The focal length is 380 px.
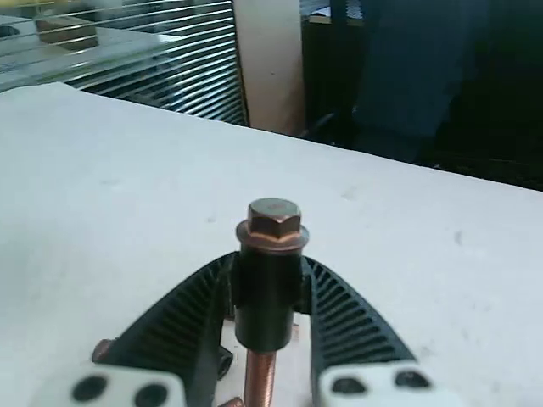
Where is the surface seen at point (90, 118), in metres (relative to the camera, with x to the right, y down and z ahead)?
(-0.304, -0.138, 0.619)

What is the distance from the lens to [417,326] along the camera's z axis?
0.951 ft

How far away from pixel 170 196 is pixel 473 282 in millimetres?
315

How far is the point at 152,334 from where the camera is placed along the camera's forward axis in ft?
0.299

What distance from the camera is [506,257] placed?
0.363 meters

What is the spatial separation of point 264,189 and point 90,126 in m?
0.320

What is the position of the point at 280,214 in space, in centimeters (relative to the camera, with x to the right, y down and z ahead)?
(0.0, 0.3, 11.8)

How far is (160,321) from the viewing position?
0.095 meters

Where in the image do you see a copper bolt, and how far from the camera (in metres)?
(271, 222), 0.117 metres

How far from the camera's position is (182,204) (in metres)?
0.417

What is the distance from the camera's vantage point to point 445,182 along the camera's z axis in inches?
18.83

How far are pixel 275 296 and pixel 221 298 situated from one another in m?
0.019

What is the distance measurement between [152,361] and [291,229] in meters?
0.055

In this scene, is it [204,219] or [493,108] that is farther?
[493,108]

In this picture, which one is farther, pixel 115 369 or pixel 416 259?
pixel 416 259

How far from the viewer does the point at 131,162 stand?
1.624 ft

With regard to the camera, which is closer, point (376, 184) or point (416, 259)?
point (416, 259)

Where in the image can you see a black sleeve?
(267, 292)

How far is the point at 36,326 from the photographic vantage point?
273 mm
